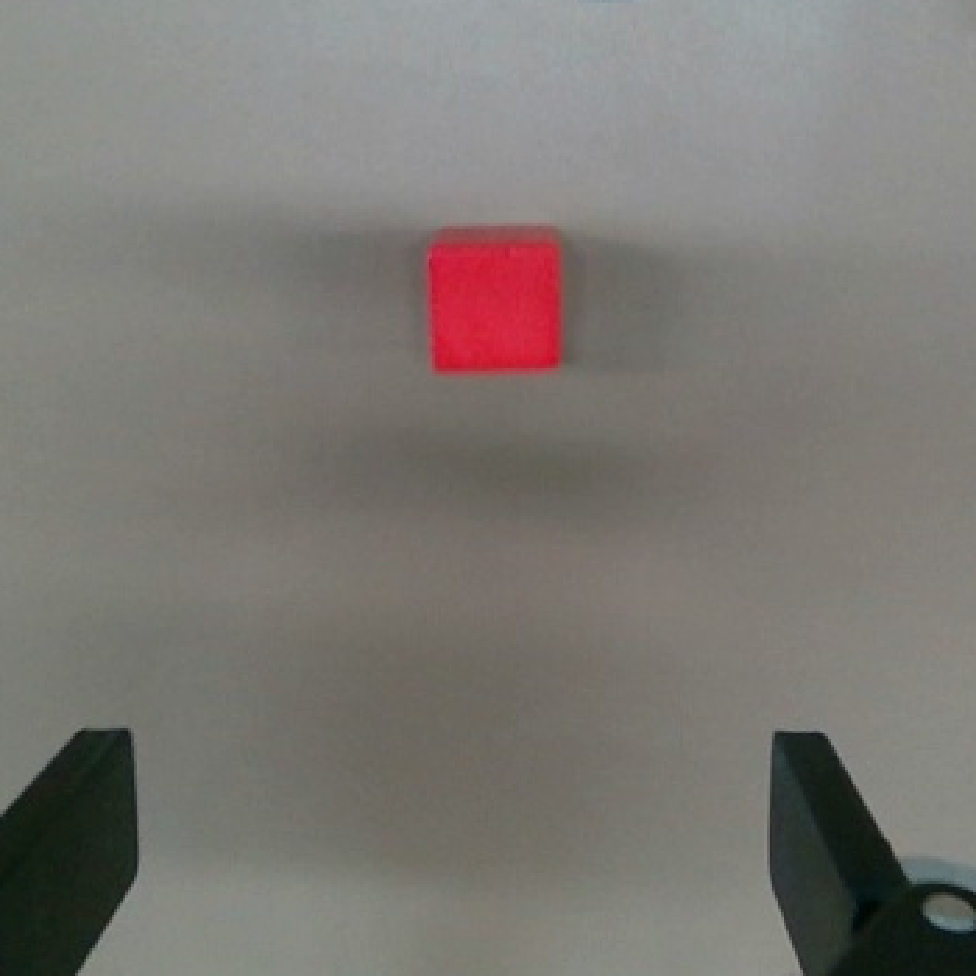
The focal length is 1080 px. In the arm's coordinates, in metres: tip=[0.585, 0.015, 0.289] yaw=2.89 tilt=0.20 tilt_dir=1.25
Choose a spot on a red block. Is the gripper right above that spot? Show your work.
Red block: at (494, 274)
Going straight down, the gripper lands at: (505, 326)
Offset right in the picture ≈ -0.003 m
Offset up in the picture ≈ 0.020 m
Picture right, in the arm's axes = (cos(yaw), sin(yaw)) = (cos(2.89), sin(2.89)) = (-0.969, 0.249)
Picture up, in the arm's axes = (-sin(yaw), cos(yaw)) = (-0.249, -0.969)
Move = offset right × picture right + offset up × picture up = -0.003 × (-0.969, 0.249) + 0.020 × (-0.249, -0.969) = (-0.002, -0.020) m
Goal = tip + move = (0.585, 0.015) + (-0.002, -0.020) = (0.583, -0.005) m
Distance to move = √((-0.002)² + (-0.020)²) = 0.02010 m
Lined up (within 0.02 m)? 0.02010 ≥ 0.02, so no
